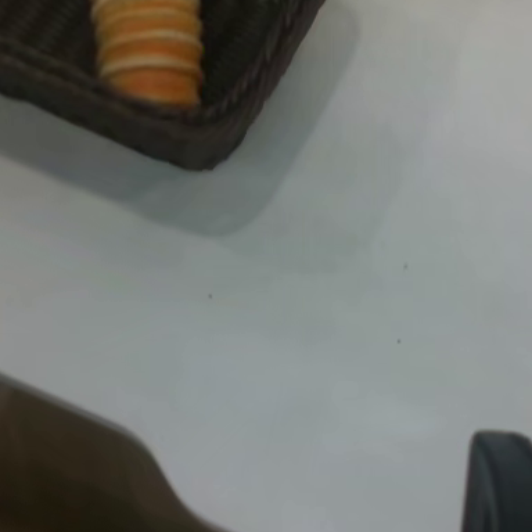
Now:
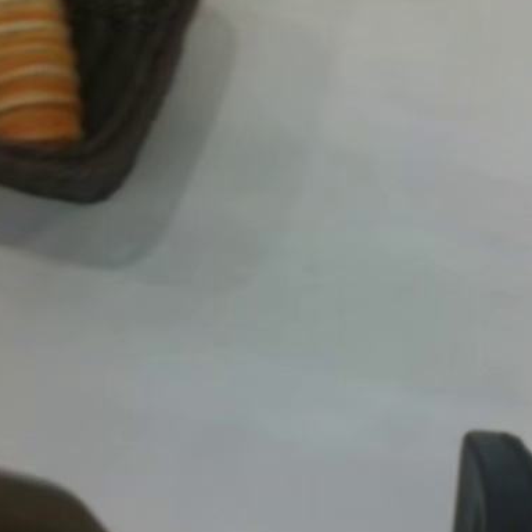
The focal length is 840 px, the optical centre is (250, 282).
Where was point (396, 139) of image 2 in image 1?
[505, 149]
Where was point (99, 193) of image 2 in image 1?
[206, 162]
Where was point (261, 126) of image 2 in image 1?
[371, 118]
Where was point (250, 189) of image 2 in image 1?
[351, 178]
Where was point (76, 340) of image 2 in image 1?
[163, 298]
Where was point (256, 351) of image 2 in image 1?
[335, 336]
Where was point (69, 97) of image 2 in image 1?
[191, 65]
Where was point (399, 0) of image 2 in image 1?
[529, 12]
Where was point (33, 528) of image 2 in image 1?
[79, 480]
